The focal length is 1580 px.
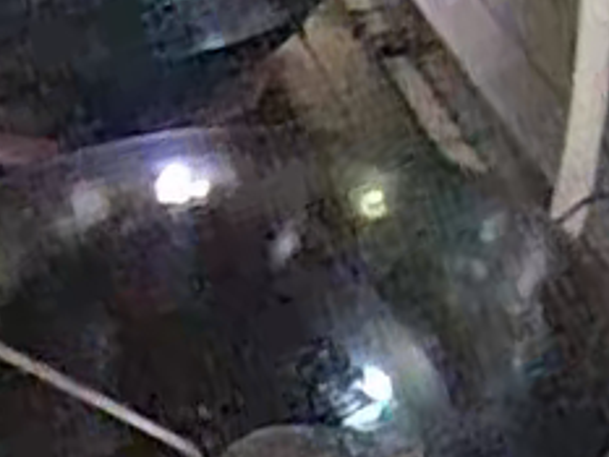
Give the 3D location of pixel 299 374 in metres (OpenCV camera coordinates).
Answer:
(-0.003, 0.070, 0.758)

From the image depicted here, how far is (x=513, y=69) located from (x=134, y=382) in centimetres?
76.0

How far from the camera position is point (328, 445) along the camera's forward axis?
74.7cm

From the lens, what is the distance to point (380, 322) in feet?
2.45

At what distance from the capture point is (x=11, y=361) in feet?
2.41

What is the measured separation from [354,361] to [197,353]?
7.6 cm

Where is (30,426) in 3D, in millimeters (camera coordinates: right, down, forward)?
(-124, 90, 716)

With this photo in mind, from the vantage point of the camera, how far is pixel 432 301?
2.423 feet

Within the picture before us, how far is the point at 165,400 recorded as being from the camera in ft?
2.48

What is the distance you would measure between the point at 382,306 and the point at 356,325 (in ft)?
0.05

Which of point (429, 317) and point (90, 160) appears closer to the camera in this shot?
point (429, 317)

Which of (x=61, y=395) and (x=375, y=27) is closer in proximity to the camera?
(x=61, y=395)

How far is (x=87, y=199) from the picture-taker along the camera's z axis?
2.602 ft

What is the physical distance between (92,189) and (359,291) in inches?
5.86

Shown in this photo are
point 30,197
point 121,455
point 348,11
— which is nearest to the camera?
point 121,455

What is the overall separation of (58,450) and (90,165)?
0.17 meters

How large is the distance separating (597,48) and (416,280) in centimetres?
21.0

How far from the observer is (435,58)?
1.23 meters

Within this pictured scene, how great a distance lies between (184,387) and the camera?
0.76m

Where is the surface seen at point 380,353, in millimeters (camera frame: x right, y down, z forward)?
(36, 59, 745)

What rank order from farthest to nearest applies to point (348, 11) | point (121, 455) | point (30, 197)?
point (348, 11), point (30, 197), point (121, 455)

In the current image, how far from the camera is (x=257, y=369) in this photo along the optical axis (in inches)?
29.82
